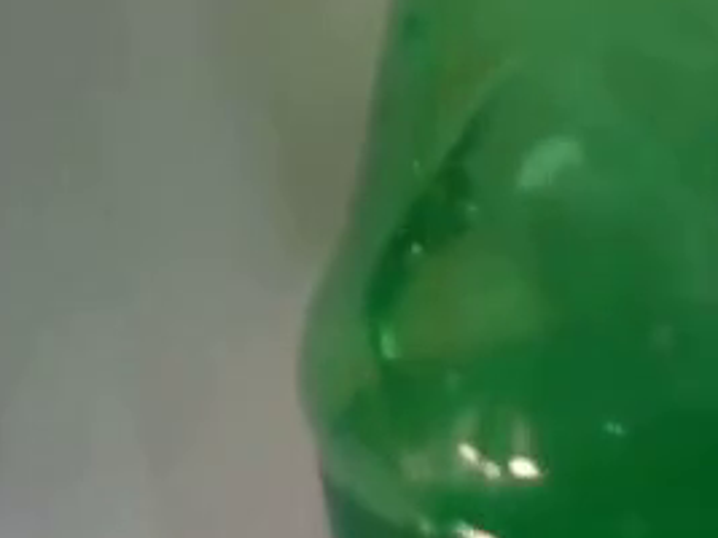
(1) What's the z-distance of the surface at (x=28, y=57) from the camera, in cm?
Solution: 15.4 cm
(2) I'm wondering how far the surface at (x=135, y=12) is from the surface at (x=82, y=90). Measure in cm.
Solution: 0.9 cm
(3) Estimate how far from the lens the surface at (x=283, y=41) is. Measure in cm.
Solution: 15.8 cm
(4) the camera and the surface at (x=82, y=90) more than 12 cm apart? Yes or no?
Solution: Yes
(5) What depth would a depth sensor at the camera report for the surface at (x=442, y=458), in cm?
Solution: 16.1 cm
